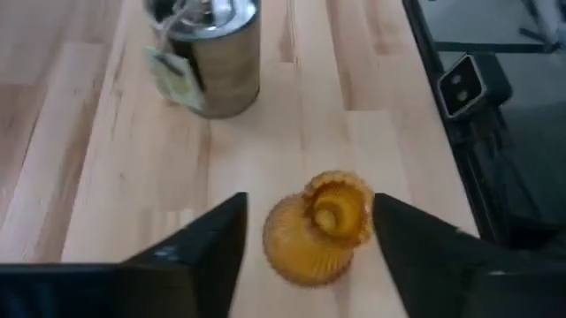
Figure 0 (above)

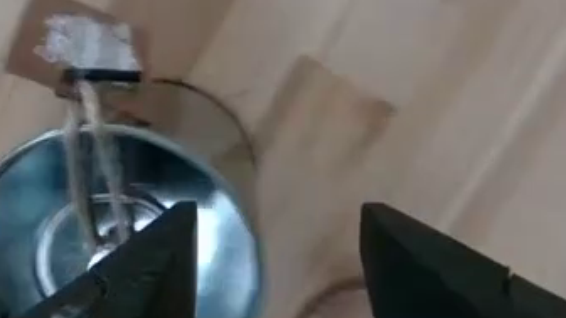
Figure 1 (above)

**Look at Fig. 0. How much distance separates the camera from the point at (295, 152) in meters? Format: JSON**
{"value_m": 0.253}

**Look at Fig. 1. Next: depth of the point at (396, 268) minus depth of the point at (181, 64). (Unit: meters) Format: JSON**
{"value_m": -0.120}

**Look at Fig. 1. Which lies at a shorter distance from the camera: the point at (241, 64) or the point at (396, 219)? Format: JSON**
{"value": "point at (396, 219)"}

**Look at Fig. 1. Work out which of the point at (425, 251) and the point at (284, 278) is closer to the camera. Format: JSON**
{"value": "point at (425, 251)"}

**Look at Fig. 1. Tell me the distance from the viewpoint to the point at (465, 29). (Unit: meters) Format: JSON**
{"value_m": 0.215}

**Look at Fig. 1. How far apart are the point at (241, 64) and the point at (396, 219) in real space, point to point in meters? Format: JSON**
{"value_m": 0.127}

